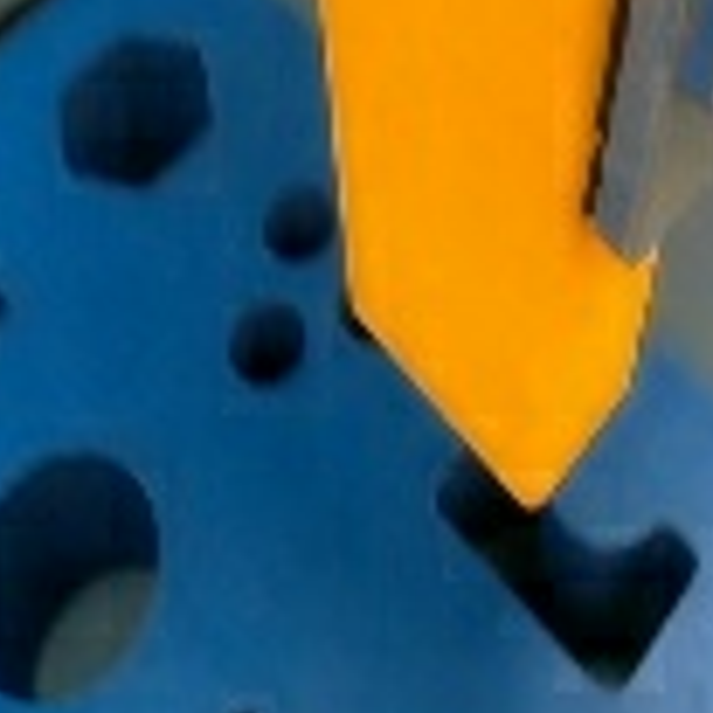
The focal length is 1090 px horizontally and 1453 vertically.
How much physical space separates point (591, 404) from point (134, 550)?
14.3 cm

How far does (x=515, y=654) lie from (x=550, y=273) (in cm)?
9.9

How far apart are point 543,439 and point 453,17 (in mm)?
59

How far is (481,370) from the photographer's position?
0.17 meters

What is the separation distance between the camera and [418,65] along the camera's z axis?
0.14 metres

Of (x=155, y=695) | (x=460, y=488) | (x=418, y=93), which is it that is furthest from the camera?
(x=460, y=488)

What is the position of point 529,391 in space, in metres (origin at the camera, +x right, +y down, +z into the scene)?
(0.025, 0.004, 0.159)

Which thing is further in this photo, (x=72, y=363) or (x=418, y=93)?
(x=72, y=363)

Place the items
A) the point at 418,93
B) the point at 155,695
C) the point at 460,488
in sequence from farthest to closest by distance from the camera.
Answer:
1. the point at 460,488
2. the point at 155,695
3. the point at 418,93

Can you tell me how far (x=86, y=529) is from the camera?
0.890 ft

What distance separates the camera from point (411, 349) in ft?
0.60

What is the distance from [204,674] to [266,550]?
2.3 centimetres

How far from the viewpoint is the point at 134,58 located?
0.31m

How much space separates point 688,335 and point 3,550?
18.6cm

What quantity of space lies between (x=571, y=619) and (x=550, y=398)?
0.362ft

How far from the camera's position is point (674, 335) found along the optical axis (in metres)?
0.31

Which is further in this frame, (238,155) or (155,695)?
(238,155)

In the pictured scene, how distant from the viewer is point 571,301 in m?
0.15

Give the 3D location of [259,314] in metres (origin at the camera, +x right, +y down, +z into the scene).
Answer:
(-0.023, -0.008, 0.265)

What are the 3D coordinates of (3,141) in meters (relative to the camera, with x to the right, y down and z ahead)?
(-0.093, -0.043, 0.289)

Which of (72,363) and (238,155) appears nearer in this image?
(72,363)

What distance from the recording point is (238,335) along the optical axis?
262 mm

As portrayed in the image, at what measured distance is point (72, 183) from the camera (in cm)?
28.1
